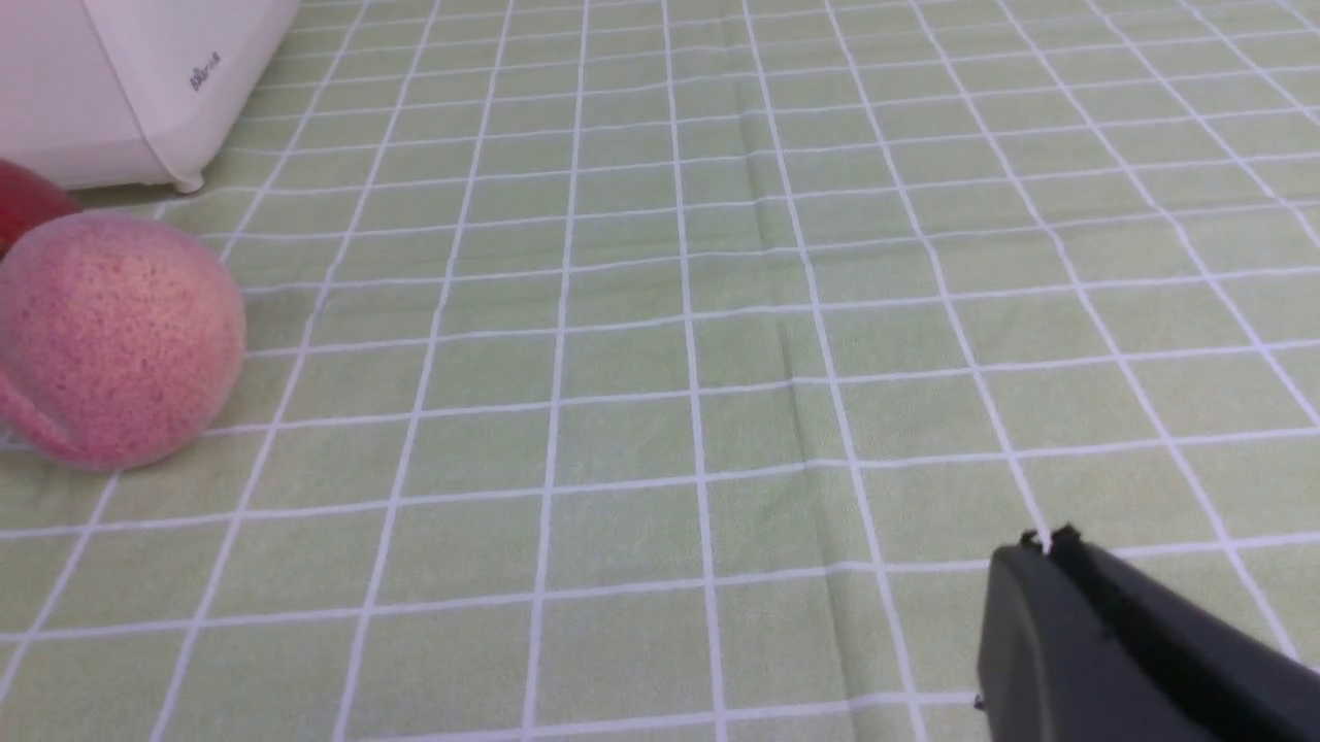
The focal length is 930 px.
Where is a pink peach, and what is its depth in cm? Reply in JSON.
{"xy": [121, 302], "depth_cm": 27.4}
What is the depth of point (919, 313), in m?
0.338
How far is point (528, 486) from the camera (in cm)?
29.2
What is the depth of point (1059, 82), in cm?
45.6
